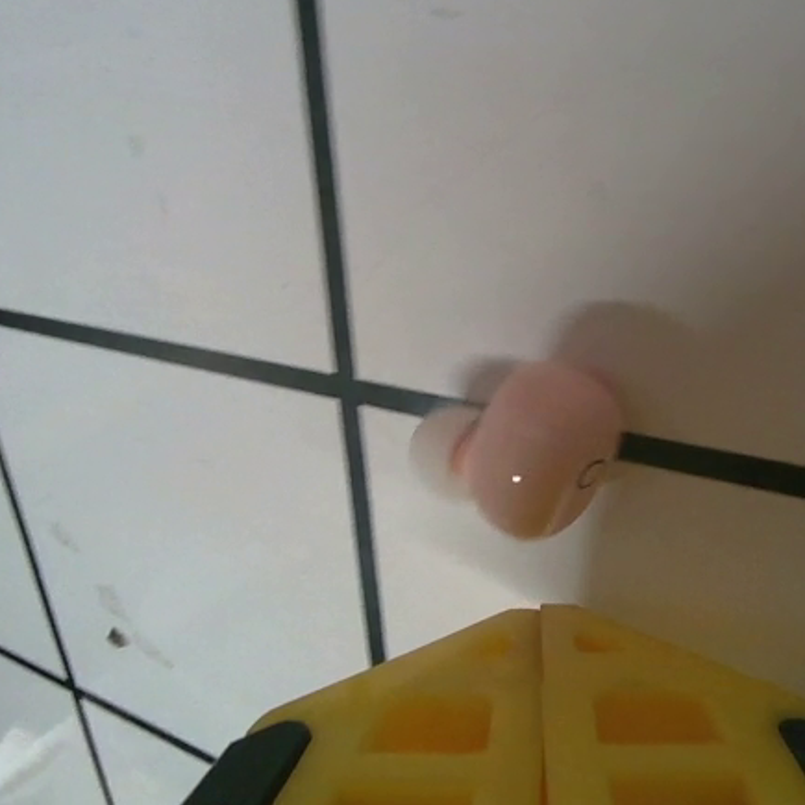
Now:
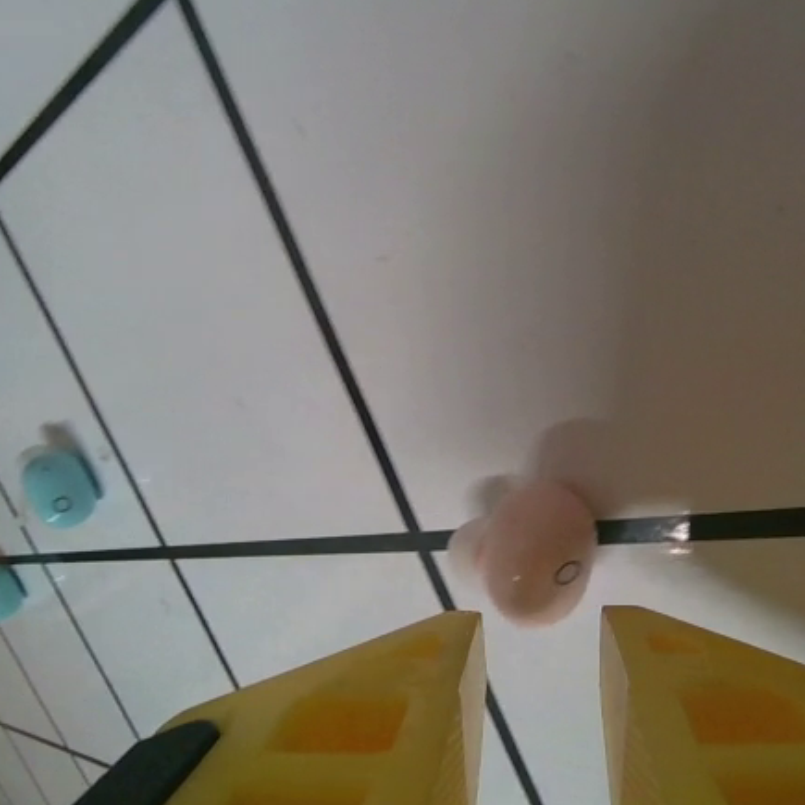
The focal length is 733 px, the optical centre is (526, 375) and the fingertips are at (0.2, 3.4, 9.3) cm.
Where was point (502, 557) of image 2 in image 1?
[499, 448]
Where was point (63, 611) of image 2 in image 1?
out of view
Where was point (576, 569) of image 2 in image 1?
[599, 471]
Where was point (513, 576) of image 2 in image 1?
[512, 476]
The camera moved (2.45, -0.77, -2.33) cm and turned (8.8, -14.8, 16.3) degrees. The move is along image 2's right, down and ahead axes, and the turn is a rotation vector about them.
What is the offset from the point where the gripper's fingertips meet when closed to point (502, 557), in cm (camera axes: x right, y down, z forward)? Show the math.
In image 1: (499, 448)
Lens distortion: small
Without the rotation = (499, 448) rotated by (-8.8, 14.8, -16.3) degrees = (731, 544)
Disparity in x = 731 − 502 = 229 px
Pixels from centre = 731 − 526 = 205 px
Depth = (focal length × move right − pixels from centre × move ahead) ÷ disparity = (733 × 2.45 − 205 × (-2.33)) ÷ 229 = (1795.85 − (-477.65)) ÷ 229 = 2273.5 ÷ 229 = 9.9 cm
Right of the camera = (x − centre x) × depth ÷ focal length = (502 − 526) × 9.9 ÷ 733 = -0.3 cm
Down from the camera = (y − centre y) × depth ÷ focal length = (557 − 375) × 9.9 ÷ 733 = 2.5 cm
From the fingertips = (right, down, depth) − fingertips = (-0.3, 2.5, 9.9) − (0.2, 3.4, 9.3) = (-0.5, -0.9, 0.6) cm
Between the fingers? maybe
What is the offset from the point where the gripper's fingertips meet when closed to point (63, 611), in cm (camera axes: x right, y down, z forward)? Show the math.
In image 1: out of view, so can't triangulate
Depth by eye ≈ 26.1 cm
Right of the camera ≈ -16.7 cm
Down from the camera ≈ 8.5 cm
From the fingertips = (right, down, depth) − fingertips = (-16.7, 8.5, 26.1) − (0.2, 3.4, 9.3) = (-16.9, 5.1, 16.8) cm
Between the fingers? no
